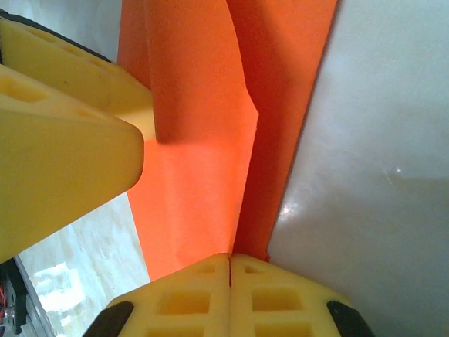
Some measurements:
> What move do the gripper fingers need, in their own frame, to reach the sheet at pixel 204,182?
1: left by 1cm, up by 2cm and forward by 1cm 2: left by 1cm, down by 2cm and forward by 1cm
1
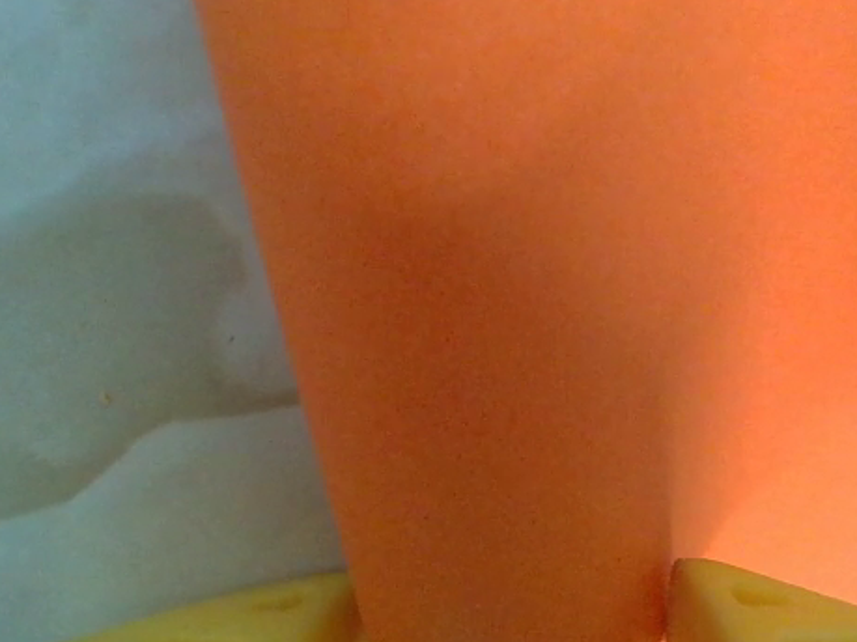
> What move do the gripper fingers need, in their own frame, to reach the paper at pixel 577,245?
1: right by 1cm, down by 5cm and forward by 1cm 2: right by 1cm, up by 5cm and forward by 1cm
2
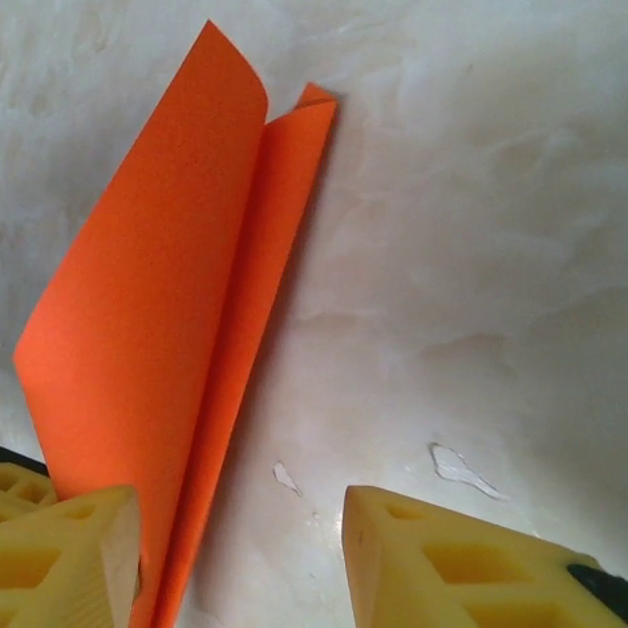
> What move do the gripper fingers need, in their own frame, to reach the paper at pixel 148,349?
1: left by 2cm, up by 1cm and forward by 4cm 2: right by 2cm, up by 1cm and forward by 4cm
1
